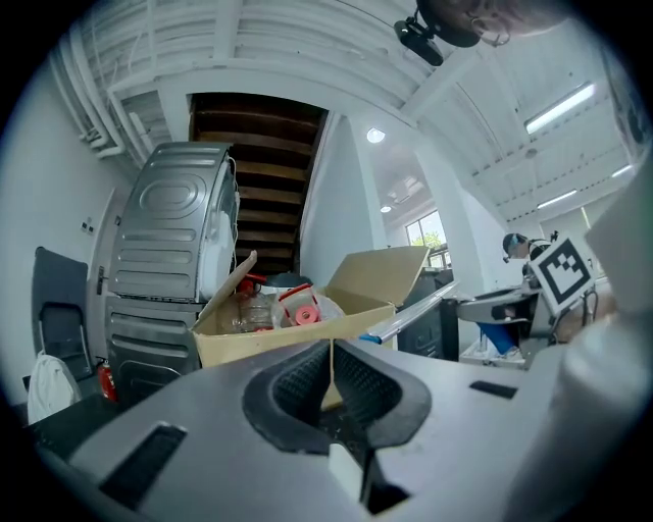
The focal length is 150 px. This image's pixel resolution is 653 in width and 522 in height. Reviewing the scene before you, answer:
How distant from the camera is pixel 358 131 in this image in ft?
3.336

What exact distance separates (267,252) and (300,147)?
1443mm

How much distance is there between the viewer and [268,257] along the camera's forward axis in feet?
7.189

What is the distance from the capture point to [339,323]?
352mm

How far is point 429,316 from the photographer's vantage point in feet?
3.116

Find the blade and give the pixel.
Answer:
(423, 309)

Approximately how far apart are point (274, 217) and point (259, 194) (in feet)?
1.152

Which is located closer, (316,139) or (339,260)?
(339,260)

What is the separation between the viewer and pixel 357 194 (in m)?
0.930

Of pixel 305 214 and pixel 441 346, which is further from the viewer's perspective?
pixel 305 214

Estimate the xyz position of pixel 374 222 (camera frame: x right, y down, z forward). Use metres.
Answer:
(0.259, -0.216, 0.815)

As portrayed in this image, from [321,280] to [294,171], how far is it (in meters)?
1.200

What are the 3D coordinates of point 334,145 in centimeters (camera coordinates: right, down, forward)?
(6.1, -116.5, 132.0)

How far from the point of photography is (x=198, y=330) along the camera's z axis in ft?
0.924

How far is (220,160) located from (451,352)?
209.2cm

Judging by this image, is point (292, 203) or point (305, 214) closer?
point (292, 203)

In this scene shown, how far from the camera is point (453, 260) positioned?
42.11 inches

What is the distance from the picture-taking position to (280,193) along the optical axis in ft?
5.359
